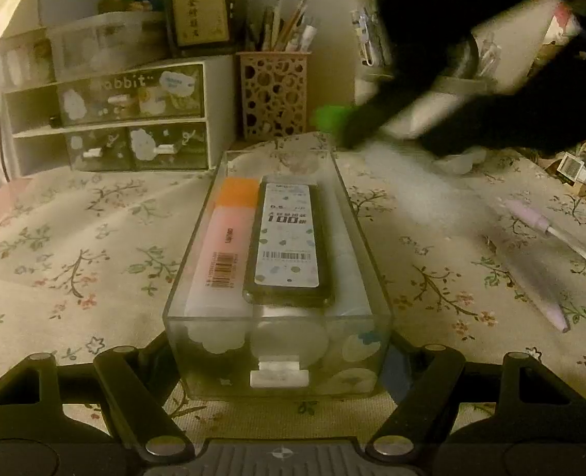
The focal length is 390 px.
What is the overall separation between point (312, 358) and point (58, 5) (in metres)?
0.327

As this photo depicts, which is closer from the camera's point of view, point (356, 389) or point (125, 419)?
point (125, 419)

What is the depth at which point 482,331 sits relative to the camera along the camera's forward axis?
0.534 ft

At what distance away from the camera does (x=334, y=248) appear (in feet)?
0.477

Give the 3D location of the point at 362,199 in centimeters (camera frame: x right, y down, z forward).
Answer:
(5.1, -2.8, 28.0)

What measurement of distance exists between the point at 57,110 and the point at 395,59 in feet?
1.154

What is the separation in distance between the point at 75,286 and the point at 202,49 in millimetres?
268

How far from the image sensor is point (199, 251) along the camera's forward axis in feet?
0.472

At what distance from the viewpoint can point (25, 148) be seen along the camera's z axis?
0.321 metres

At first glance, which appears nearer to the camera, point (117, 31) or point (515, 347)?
point (515, 347)

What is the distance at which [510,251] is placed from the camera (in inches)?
8.69

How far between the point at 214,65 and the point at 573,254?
0.318 m

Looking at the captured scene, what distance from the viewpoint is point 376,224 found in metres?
0.249

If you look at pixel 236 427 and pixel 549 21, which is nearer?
pixel 236 427

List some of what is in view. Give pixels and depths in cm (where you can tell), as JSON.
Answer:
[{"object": "floral cloth", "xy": [51, 266], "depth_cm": 19.8}, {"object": "orange highlighter", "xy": [221, 249], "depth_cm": 14.4}, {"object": "clear drawer", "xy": [365, 257]}, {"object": "lead case", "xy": [286, 240]}]

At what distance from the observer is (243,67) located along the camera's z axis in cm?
36.2

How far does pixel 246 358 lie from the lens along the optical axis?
0.391 feet

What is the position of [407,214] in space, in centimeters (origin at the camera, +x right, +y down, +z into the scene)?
(8.0, -1.6, 26.2)
